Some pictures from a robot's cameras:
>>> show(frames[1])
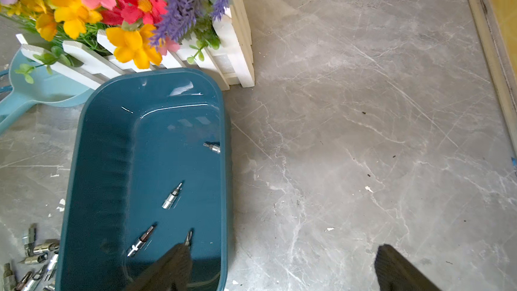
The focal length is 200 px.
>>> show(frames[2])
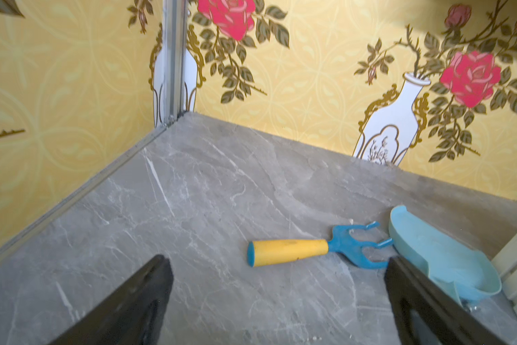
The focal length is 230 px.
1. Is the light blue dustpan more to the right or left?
right
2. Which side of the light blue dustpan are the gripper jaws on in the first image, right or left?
right
